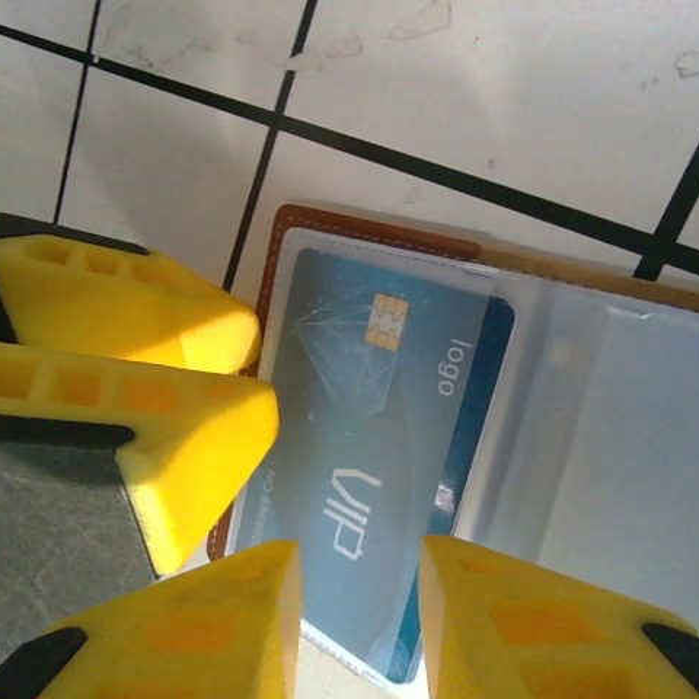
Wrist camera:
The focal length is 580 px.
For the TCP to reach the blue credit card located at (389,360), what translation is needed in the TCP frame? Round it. right 0.01 meters; up 0.02 meters; forward 0.04 meters
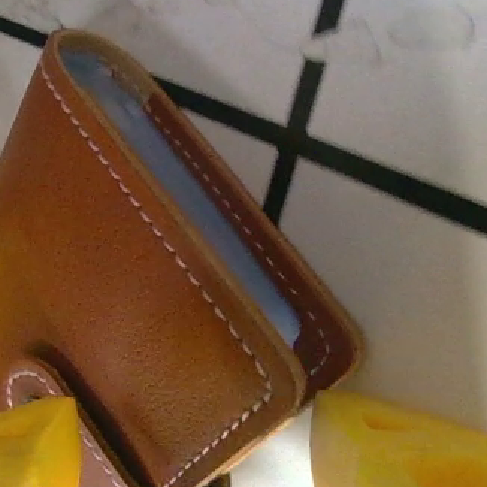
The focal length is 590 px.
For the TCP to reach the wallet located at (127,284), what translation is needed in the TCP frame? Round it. left 0.01 meters; up 0.02 meters; forward 0.01 meters
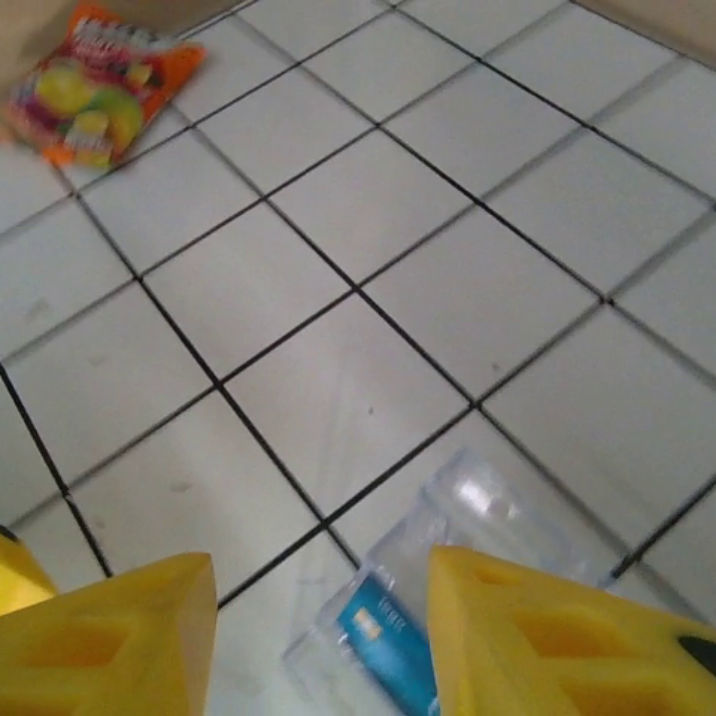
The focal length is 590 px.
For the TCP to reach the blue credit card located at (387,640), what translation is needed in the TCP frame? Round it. right 0.03 meters; down 0.11 meters; forward 0.08 meters
